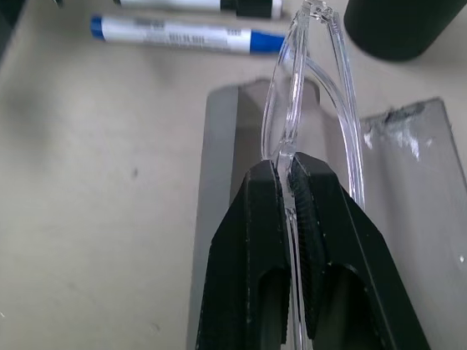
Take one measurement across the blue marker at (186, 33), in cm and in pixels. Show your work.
True span ≈ 1.3 cm
Opposite edges: (185, 47), (187, 24)
Span in the image = √((187 − 185)² + (47 − 24)²) = 23 px
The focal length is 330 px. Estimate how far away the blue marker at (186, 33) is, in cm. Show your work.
Distance from the camera = focal length × true span ÷ span in the image = 330 × 1.3 ÷ 23 = 18.7 cm
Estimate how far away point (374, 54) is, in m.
0.208
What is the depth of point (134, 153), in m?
0.175
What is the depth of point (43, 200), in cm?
16.3
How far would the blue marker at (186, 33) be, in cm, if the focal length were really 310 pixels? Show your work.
Distance from the camera = focal length × true span ÷ span in the image = 310 × 1.3 ÷ 23 = 17.5 cm
